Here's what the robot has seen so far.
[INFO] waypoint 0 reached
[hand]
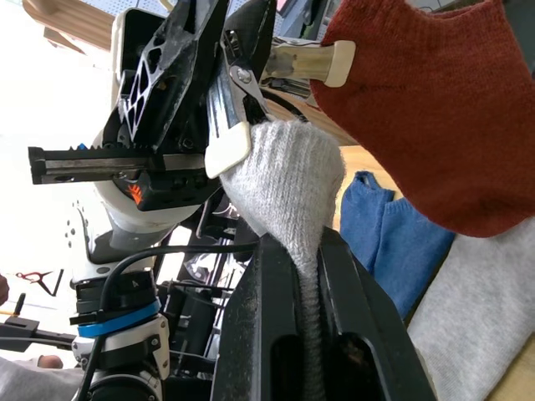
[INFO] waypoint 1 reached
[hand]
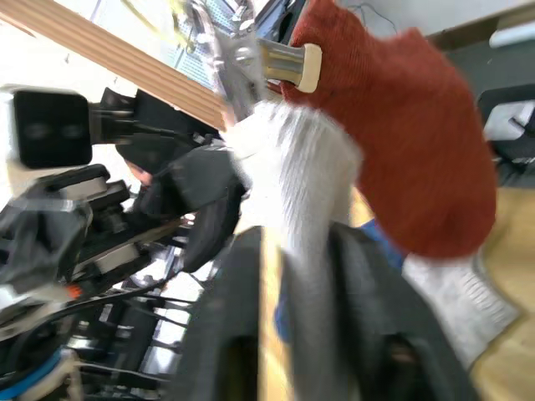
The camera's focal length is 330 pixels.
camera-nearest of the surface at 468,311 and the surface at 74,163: The surface at 74,163.
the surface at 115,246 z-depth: 7.5 in.
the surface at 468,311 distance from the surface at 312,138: 9.6 in.
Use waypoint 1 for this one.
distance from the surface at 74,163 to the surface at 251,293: 6.3 in.
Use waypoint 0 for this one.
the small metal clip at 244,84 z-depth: 4.0 in.
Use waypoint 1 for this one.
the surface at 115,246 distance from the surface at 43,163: 2.3 in.
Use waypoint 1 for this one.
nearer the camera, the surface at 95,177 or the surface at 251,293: The surface at 251,293.
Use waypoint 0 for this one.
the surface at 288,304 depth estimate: 2.4 in.
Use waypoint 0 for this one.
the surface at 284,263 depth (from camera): 2.8 in.
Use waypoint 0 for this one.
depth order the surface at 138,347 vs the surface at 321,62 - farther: The surface at 138,347.
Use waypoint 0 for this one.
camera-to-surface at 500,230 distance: 9.7 in.
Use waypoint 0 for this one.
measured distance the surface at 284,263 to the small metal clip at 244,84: 2.3 in.
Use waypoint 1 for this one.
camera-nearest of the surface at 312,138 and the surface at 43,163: The surface at 312,138.
